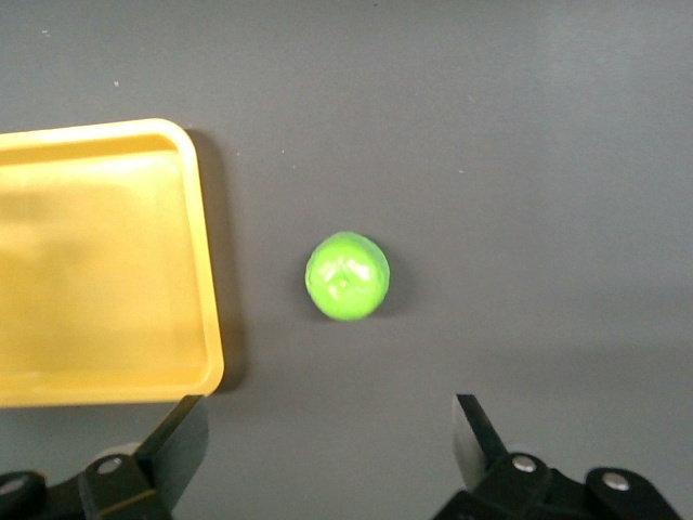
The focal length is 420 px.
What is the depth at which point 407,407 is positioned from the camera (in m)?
0.416

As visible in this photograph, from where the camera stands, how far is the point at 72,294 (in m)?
0.427

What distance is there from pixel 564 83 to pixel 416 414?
0.334 meters

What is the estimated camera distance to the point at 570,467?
0.412 meters

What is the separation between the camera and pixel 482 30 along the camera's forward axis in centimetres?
35.9

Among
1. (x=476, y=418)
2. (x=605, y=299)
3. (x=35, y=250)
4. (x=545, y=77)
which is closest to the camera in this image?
(x=476, y=418)

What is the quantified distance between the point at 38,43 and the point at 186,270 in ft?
0.832

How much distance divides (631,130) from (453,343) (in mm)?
246

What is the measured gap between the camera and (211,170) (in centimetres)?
39.7

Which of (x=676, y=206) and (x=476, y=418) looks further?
(x=676, y=206)

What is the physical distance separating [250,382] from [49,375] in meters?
0.219

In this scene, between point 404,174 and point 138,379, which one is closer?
point 404,174

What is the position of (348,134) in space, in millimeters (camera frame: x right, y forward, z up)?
(-1, 382, 116)

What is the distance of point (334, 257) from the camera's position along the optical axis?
1.110 ft

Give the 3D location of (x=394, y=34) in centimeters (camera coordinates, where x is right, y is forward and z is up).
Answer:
(4.0, 36.5, 20.0)

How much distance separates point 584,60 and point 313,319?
0.334 meters

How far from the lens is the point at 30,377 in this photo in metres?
0.443

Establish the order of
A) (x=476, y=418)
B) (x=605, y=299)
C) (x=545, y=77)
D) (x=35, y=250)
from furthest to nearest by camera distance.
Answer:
(x=35, y=250)
(x=605, y=299)
(x=545, y=77)
(x=476, y=418)

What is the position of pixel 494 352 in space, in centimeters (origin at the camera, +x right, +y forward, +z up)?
(13.9, 40.1, -8.7)

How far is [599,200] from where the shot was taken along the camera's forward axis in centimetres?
37.2

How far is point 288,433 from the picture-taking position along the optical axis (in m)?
0.432

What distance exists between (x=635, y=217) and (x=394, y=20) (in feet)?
0.905
